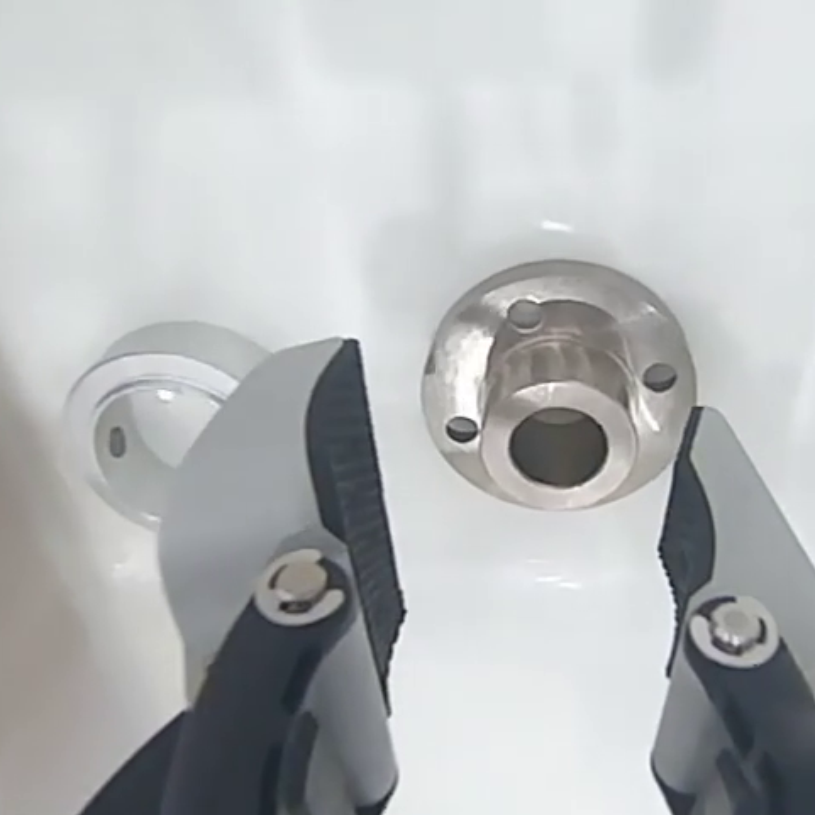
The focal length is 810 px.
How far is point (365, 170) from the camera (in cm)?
14.7
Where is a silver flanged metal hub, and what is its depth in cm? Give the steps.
Pixel: (554, 373)
Opposite edges: (519, 504), (598, 266)
Size in pixels = sqrt((598 - 519)**2 + (504 - 266)**2) = 251 px
Actual size ~ 4.8 cm
Distance = focal length * actual size / size in pixels = 810 * 4.8 / 251 = 15.5 cm
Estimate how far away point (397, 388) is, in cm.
17.1
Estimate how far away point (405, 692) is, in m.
0.221
